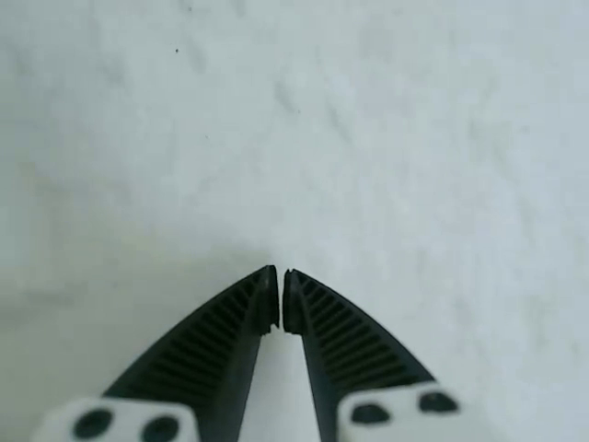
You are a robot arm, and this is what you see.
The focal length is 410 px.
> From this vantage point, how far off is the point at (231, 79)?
It's 0.151 m away.
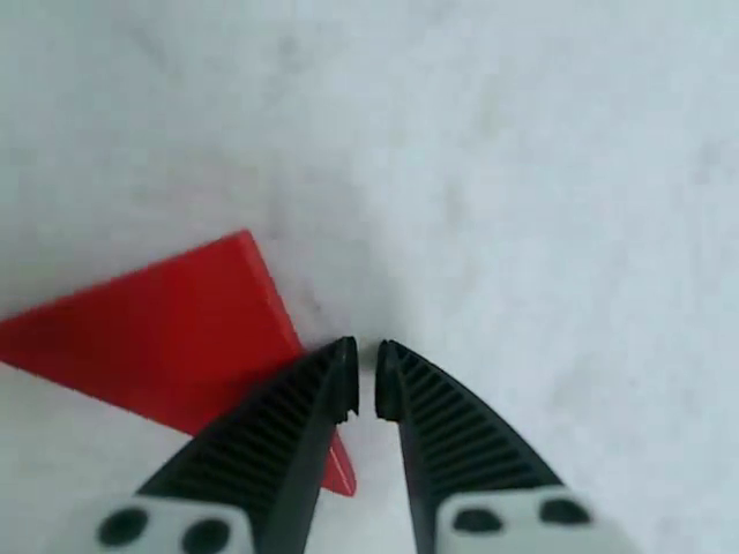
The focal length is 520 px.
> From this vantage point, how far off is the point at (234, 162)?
It's 0.110 m away.
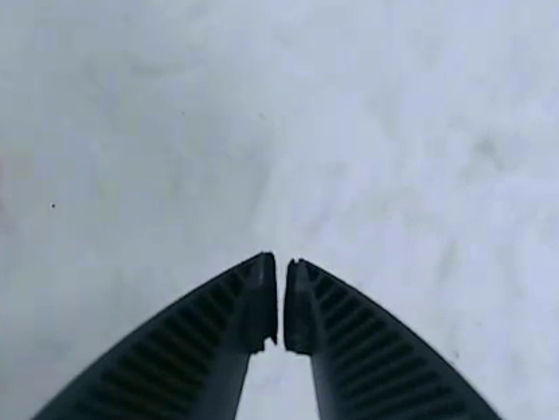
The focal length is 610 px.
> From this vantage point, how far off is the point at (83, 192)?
It's 0.167 m away.
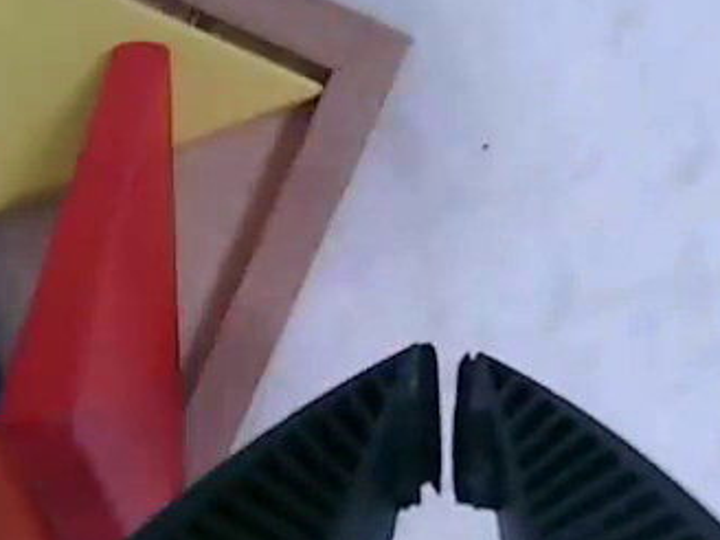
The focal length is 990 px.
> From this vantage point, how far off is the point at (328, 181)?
It's 0.154 m away.
